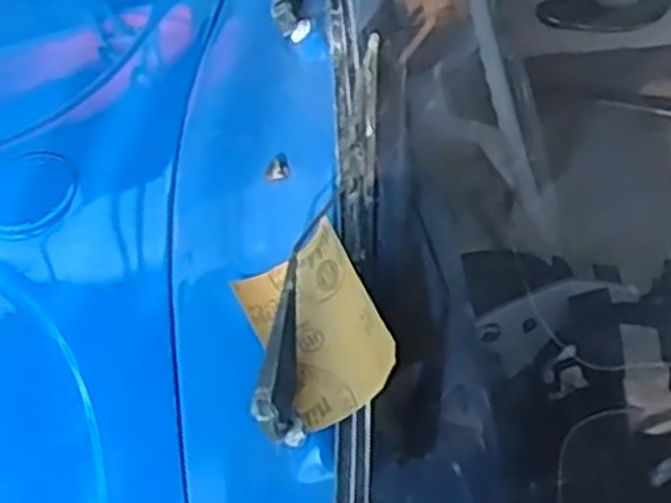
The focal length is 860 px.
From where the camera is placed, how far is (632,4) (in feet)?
4.191

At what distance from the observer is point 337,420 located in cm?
61.4

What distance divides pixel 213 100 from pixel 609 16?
75.7 cm

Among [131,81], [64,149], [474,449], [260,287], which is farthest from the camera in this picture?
[474,449]

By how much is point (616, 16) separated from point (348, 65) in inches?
26.96

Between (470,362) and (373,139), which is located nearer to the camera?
(373,139)

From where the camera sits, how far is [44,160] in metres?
0.932

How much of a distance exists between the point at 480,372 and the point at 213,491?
25.75 inches

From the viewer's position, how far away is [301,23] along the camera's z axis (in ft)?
2.669

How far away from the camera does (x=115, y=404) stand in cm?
65.2

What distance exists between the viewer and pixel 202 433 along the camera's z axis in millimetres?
633

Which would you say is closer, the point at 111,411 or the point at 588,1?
the point at 111,411

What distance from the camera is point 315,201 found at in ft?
2.423

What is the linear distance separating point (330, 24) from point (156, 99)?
0.328 m

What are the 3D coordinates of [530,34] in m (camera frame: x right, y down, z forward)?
(0.304, -0.338, 1.346)

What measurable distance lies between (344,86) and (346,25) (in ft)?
0.244

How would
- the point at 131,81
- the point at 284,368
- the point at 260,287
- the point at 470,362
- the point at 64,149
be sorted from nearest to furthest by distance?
the point at 284,368, the point at 260,287, the point at 64,149, the point at 131,81, the point at 470,362

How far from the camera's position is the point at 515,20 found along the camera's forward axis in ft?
4.326

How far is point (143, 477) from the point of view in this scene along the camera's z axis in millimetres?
620

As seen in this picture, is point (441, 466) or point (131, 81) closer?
point (131, 81)

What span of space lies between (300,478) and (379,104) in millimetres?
310

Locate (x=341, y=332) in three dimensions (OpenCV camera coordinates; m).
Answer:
(0.004, 0.060, 0.645)

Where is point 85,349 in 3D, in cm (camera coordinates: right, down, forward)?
(-20.0, 7.8, 68.9)
